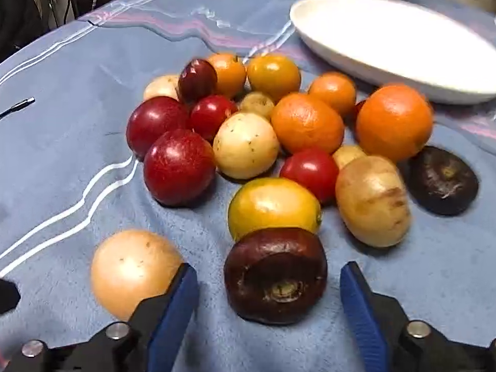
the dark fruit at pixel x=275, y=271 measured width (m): 0.037
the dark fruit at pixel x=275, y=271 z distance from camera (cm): 10.7
